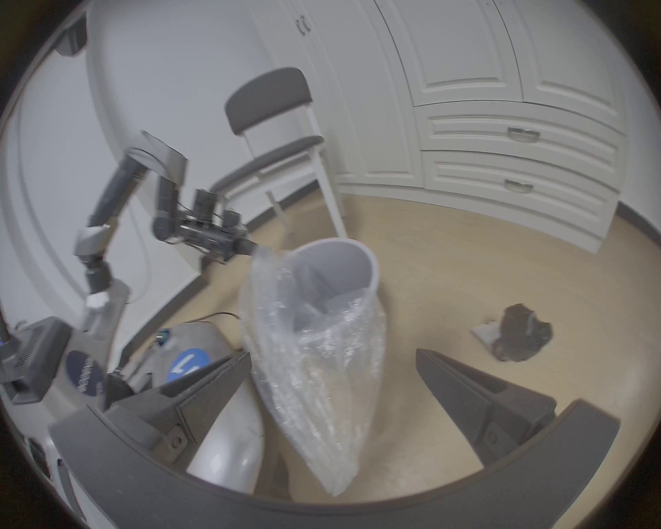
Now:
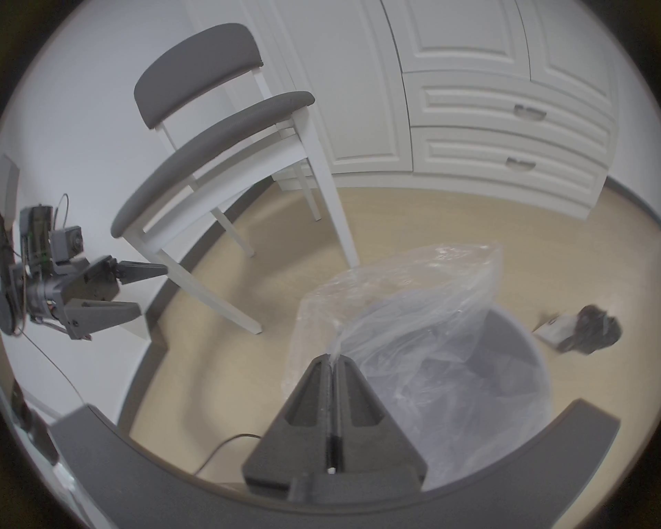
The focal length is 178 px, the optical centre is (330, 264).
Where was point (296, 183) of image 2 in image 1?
[339, 187]
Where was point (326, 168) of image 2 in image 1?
[326, 182]
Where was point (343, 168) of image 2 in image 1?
[372, 181]
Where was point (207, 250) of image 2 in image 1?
[260, 226]
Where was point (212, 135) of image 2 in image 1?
[268, 158]
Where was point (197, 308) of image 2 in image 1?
[242, 261]
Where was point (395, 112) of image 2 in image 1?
[409, 139]
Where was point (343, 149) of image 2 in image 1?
[372, 165]
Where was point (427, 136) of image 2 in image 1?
[434, 159]
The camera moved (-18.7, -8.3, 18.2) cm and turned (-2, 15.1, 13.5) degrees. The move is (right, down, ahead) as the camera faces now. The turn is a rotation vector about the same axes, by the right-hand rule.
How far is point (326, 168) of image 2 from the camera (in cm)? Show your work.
Match in image 1: (326, 182)
Lens distortion: too large to triangulate
Depth ≈ 25.7 cm
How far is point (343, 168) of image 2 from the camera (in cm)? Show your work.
Match in image 1: (372, 181)
Lens distortion: too large to triangulate
Depth ≈ 75.3 cm
